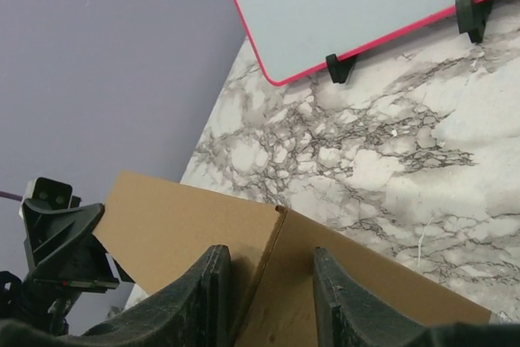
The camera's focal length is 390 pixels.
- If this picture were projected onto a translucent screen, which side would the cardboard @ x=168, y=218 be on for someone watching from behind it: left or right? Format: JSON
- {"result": "right"}
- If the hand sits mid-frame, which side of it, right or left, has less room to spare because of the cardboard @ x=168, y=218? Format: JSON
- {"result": "left"}
